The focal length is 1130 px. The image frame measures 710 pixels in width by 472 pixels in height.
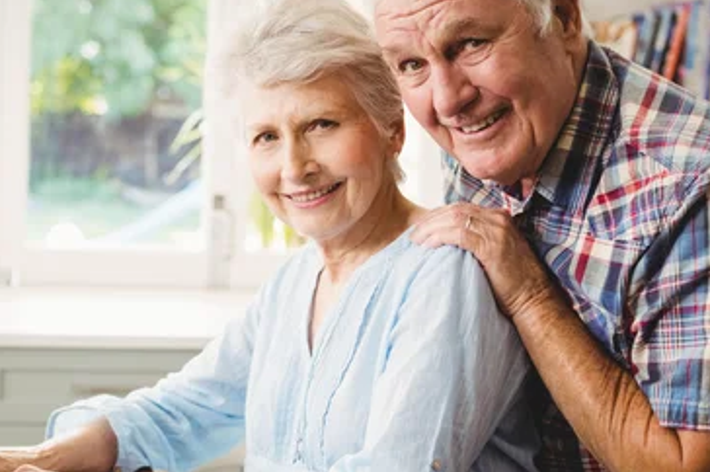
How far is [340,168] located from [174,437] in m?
0.47

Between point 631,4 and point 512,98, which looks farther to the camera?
point 631,4

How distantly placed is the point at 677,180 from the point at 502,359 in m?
0.28

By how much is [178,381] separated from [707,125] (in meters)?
0.80

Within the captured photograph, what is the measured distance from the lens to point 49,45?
3.23 meters

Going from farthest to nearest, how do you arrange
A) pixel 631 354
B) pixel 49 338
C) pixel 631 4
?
pixel 631 4
pixel 49 338
pixel 631 354

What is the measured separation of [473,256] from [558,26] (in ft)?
1.03

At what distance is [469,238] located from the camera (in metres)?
1.32

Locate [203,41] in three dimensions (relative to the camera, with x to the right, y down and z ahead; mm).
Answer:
(-445, -571, 3339)

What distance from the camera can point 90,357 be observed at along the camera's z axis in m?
2.55

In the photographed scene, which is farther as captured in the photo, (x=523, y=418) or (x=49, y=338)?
(x=49, y=338)

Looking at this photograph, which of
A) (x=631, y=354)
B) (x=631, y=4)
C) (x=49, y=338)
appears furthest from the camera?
(x=631, y=4)

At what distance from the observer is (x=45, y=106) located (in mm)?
3239

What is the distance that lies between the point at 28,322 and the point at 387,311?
1.53 m

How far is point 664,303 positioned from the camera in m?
1.27

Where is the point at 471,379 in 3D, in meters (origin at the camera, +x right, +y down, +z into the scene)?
(0.12, 0.15, 1.22)

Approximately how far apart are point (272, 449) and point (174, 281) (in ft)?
6.41

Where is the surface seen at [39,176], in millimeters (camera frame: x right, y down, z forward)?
(-917, -174, 3254)

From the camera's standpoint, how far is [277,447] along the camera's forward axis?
142cm

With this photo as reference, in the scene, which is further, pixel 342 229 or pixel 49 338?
pixel 49 338

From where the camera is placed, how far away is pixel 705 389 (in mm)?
1224

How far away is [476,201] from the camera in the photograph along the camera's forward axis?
1.58m

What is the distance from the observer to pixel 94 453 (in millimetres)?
1490
